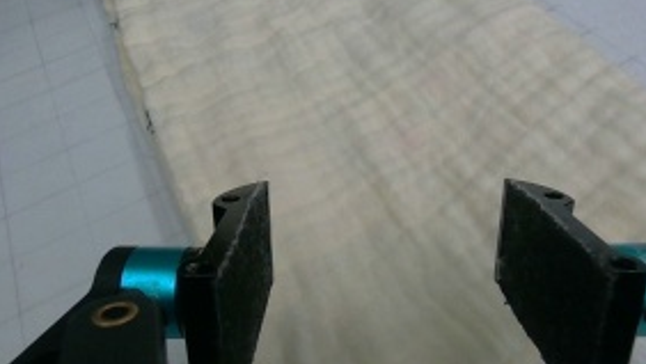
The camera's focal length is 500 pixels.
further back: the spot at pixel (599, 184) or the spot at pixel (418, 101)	the spot at pixel (418, 101)
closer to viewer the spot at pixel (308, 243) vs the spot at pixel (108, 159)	the spot at pixel (308, 243)
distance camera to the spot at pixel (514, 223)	91 mm
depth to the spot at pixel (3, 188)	175 mm
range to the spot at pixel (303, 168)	164 mm
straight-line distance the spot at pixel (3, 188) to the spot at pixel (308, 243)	112 mm
